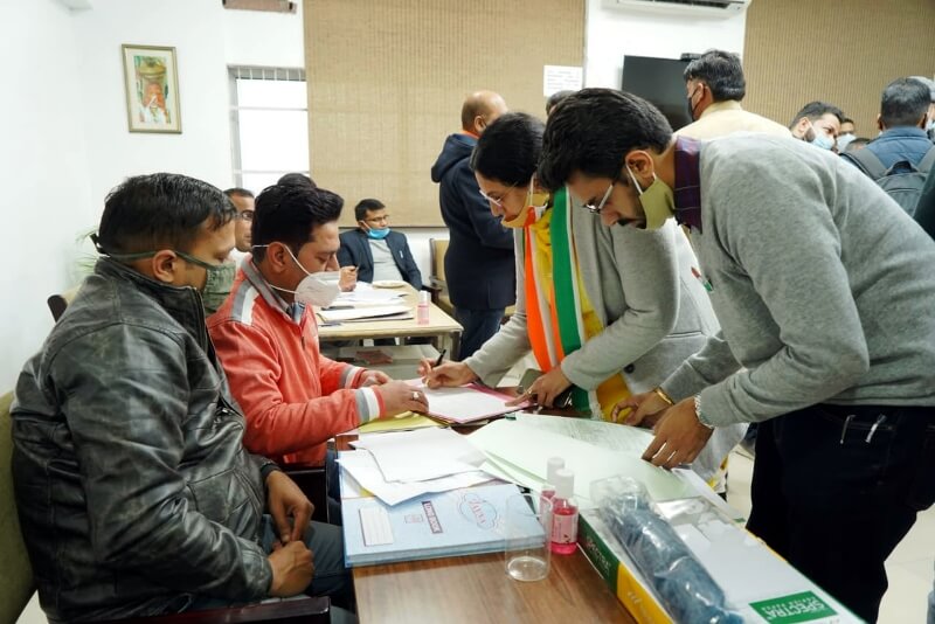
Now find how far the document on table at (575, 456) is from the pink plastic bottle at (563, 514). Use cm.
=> 23.2
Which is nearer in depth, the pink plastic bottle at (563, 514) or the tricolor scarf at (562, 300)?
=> pink plastic bottle
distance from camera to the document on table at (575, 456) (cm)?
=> 132.6
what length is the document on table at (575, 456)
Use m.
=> 0.392
